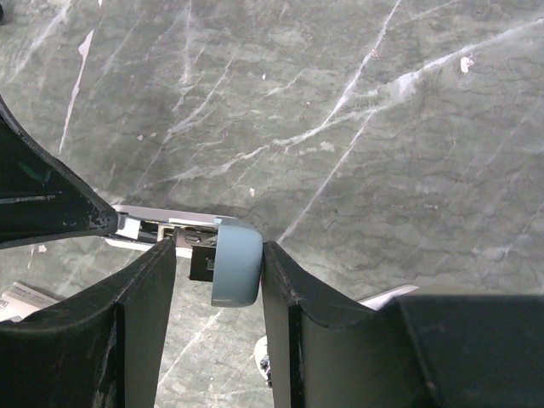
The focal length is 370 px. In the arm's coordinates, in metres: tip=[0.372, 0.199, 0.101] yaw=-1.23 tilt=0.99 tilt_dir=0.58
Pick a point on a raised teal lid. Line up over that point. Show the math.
Raised teal lid: at (236, 264)
Spot straight below the gripper: (272, 242)
Error right in the picture: about 0.013 m (measured parallel to the ground, though from here the point appears left of the landing spot)
Error up in the picture: about -0.005 m
Picture right, in the arm's axes = (cos(yaw), sin(yaw)) = (cos(-1.23), sin(-1.23)) = (0.334, -0.942)
Picture up, in the arm's axes = (-sin(yaw), cos(yaw)) = (0.942, 0.334)
Move = error right * picture right + error up * picture up = 0.013 * (0.334, -0.942) + (-0.005) * (0.942, 0.334) = (0.000, -0.014) m
New position = tip + move = (0.372, 0.199) + (0.000, -0.014) = (0.372, 0.185) m
Length of the move = sqrt(0.000^2 + (-0.014)^2) = 0.014 m
Already lined up (within 0.02 m)? 0.014 < 0.02, so yes
